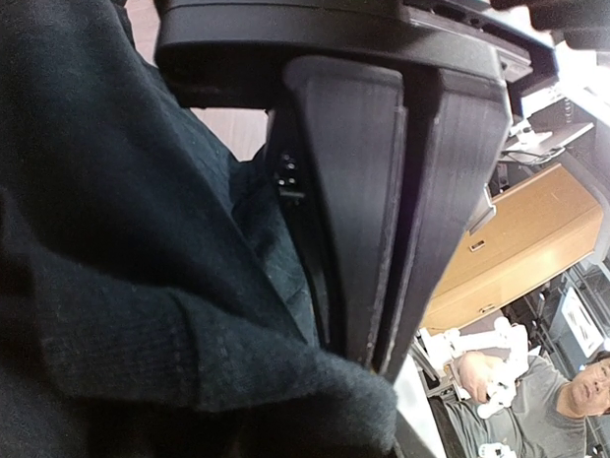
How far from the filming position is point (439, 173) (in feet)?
0.19

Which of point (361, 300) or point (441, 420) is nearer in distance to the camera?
point (361, 300)

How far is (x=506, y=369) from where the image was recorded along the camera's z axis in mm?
780

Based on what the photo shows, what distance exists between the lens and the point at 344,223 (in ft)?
0.19

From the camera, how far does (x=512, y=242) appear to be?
7.800ft

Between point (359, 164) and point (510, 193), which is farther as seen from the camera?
point (510, 193)

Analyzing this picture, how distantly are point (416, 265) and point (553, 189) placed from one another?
325.7 centimetres

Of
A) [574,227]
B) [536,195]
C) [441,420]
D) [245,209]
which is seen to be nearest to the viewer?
[245,209]

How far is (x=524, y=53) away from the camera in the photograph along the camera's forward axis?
0.07m

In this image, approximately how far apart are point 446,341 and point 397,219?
1.06 metres

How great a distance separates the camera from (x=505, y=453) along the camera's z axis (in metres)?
0.70

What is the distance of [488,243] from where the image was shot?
2.51m

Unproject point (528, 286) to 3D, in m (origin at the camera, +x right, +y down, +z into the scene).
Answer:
(1.921, 0.474, 2.368)

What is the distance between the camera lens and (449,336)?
97.4 cm

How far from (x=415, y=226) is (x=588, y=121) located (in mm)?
939

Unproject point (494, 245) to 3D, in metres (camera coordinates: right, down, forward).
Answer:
(1.585, 0.129, 2.464)

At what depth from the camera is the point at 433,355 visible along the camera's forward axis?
3.098 ft

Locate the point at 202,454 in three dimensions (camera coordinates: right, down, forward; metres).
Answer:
(-0.023, 0.050, 0.060)

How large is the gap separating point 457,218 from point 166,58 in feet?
0.20

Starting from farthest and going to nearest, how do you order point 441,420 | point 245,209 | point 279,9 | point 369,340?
point 441,420 → point 245,209 → point 369,340 → point 279,9

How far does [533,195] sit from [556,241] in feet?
1.81

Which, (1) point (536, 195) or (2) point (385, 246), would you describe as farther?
(1) point (536, 195)

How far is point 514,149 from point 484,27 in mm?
926
